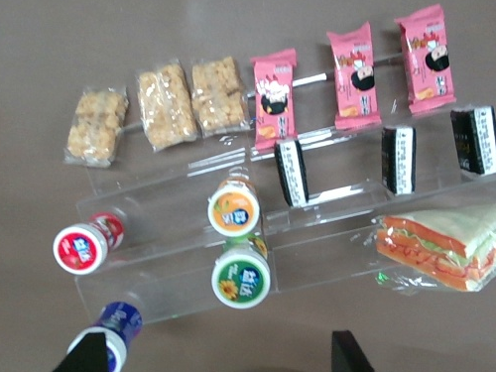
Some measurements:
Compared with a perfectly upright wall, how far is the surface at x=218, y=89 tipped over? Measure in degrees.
70
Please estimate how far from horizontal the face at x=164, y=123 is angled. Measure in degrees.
21
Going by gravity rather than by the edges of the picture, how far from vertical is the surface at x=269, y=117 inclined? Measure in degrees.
84
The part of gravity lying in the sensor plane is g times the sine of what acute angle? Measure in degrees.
9
